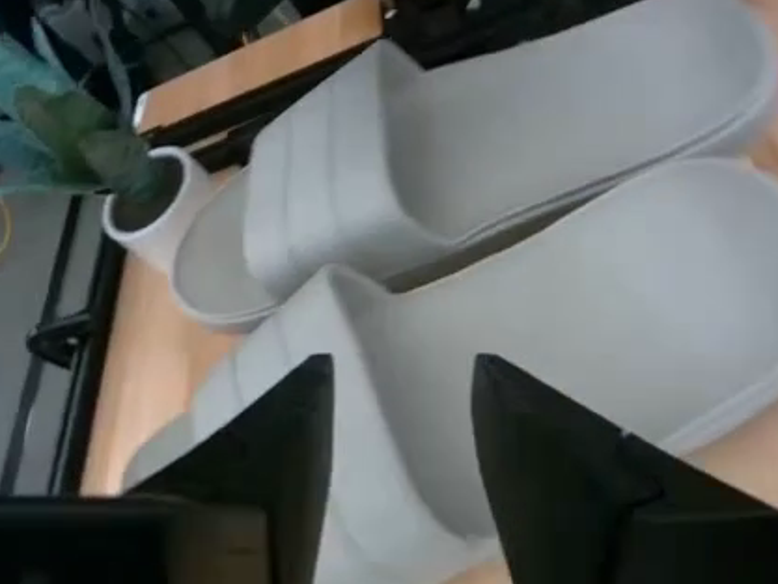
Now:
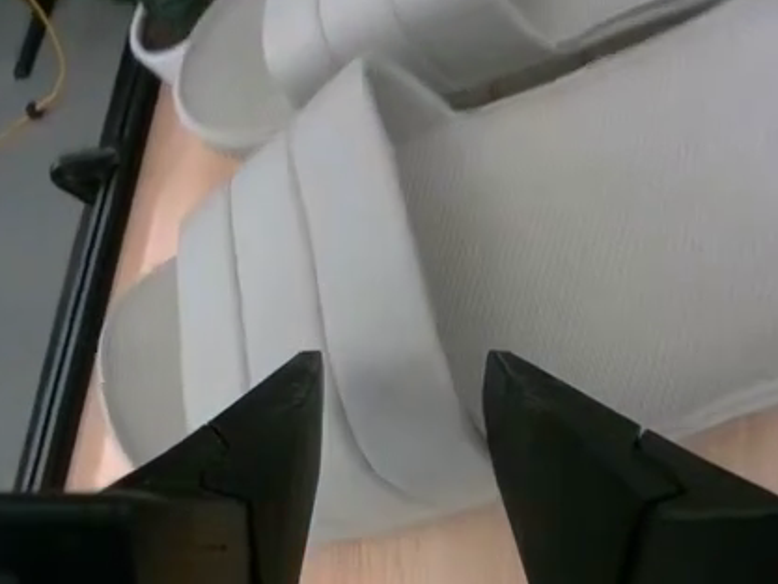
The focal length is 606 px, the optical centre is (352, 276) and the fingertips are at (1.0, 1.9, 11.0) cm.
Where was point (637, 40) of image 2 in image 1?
[509, 243]
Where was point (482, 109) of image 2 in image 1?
[411, 292]
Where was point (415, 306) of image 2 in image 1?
[379, 445]
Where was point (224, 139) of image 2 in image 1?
[214, 319]
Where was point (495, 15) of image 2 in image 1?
[409, 233]
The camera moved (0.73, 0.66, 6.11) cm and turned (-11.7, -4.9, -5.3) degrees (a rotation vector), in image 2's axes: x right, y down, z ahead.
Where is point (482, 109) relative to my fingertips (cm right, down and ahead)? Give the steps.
Same point in image 1: (411, 292)
Lens distortion: small
Corrected for the turn = (411, 292) rotated by (11.7, 4.9, 5.3) degrees = (469, 175)
Disparity in y = 175 - 109 = 66 px
Pixels from centre = 175 - 276 = -101 px
Depth = (focal length * move down - pixels from centre * move ahead) / disparity = (606 * 0.66 - (-101) * 6.11) / 66 = (399.96 - (-617.11)) / 66 = 1017.07 / 66 = 15.4 cm
Right of the camera = (x - centre x) * depth / focal length = (482 - 352) * 15.4 / 606 = 3.3 cm
Down from the camera = (y - centre y) * depth / focal length = (109 - 276) * 15.4 / 606 = -4.2 cm
Offset = (right, down, depth) - fingertips = (3.3, -4.2, 15.4) - (1.0, 1.9, 11.0) = (2.3, -6.1, 4.4) cm
Would closing now pinch that exact spot? no
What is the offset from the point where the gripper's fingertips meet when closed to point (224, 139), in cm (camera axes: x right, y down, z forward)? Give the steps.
Same point in image 1: (214, 319)
Lens distortion: small
Corrected for the turn = (214, 319) rotated by (11.7, 4.9, 5.3) degrees = (269, 185)
Disparity in y = 185 - 139 = 46 px
Pixels from centre = 185 - 276 = -91 px
Depth = (focal length * move down - pixels from centre * move ahead) / disparity = (606 * 0.66 - (-91) * 6.11) / 46 = (399.96 - (-556.01)) / 46 = 955.97 / 46 = 20.8 cm
Right of the camera = (x - centre x) * depth / focal length = (224 - 352) * 20.8 / 606 = -4.4 cm
Down from the camera = (y - centre y) * depth / focal length = (139 - 276) * 20.8 / 606 = -4.7 cm
Offset = (right, down, depth) - fingertips = (-4.4, -4.7, 20.8) - (1.0, 1.9, 11.0) = (-5.4, -6.6, 9.8) cm
Would closing now pinch that exact spot? no
